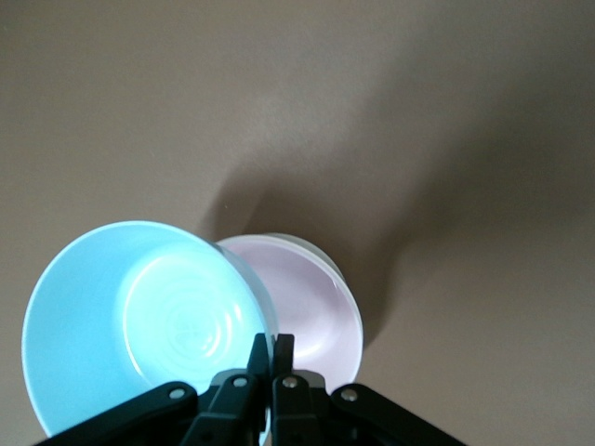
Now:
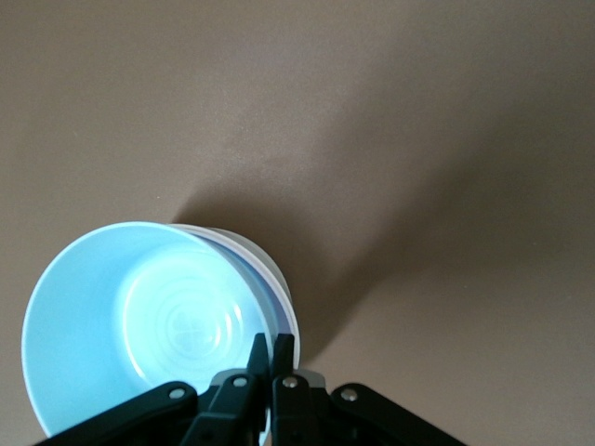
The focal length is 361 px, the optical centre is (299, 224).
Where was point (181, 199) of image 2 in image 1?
[247, 207]
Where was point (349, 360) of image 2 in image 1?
[399, 345]
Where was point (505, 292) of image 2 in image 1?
[544, 283]
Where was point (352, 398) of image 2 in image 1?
on the gripper
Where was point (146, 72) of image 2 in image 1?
[212, 97]
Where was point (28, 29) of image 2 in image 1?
[110, 65]
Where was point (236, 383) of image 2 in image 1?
on the gripper
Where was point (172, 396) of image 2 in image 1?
on the gripper
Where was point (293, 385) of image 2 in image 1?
on the gripper
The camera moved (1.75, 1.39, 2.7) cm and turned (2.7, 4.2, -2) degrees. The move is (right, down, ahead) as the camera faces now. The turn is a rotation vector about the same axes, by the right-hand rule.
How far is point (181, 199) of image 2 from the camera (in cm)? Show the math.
Match in image 1: (247, 207)
Lens distortion: small
With the camera's turn undone = (247, 207) rotated by (-2.7, -4.2, 2) degrees = (220, 222)
Shift in x = 220 - 181 = 39 px
Pixels from centre = 220 - 299 = -79 px
Depth = (focal length · move right - pixels from centre · move ahead) / shift = (361 · 1.75 - (-79) · 2.7) / 39 = (631.75 - (-213.3)) / 39 = 845.05 / 39 = 21.7 cm
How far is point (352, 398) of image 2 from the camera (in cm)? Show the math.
Match in image 1: it moves with the camera, so can't triangulate
Depth ≈ 10.7 cm
